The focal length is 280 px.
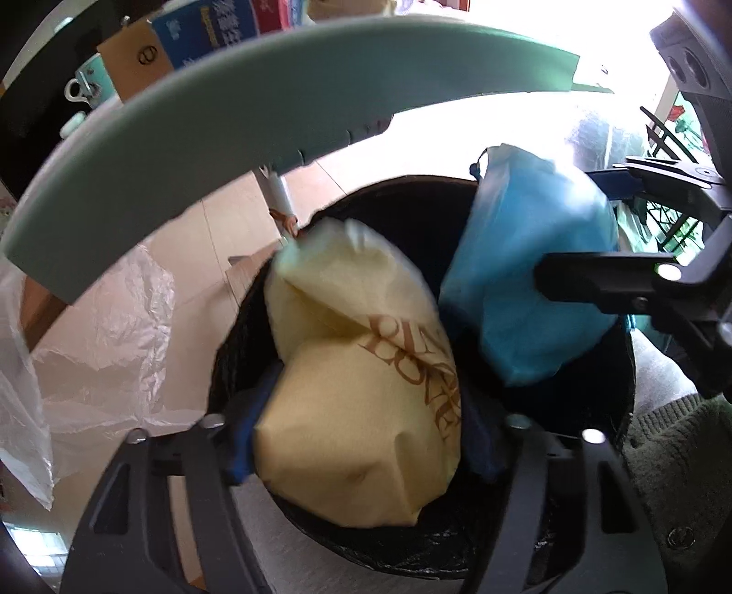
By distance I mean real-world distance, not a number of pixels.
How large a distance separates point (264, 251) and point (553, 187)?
0.457 m

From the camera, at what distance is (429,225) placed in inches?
7.43

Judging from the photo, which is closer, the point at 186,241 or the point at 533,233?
the point at 533,233

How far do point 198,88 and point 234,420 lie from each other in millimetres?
90

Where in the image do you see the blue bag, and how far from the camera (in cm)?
(526,274), 8.8 cm

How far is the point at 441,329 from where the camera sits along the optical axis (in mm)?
94

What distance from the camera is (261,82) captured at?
0.051 m

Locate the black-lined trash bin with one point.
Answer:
[615,435]

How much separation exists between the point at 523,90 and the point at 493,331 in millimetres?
126

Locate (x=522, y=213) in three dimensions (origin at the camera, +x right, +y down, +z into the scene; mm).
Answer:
(55, -30, 83)

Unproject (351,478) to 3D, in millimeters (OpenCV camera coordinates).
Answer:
(-3, 47, 62)

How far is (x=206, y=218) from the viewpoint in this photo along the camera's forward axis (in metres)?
1.115

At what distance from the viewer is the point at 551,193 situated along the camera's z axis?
0.080 m

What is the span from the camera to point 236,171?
0.225 ft

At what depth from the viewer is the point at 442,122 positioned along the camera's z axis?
1.402 metres

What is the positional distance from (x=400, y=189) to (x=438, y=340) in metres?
0.119

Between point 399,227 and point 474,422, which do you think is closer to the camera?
point 474,422

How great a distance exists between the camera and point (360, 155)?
1249mm

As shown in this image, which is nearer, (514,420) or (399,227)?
(514,420)

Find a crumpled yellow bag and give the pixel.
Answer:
(362,393)
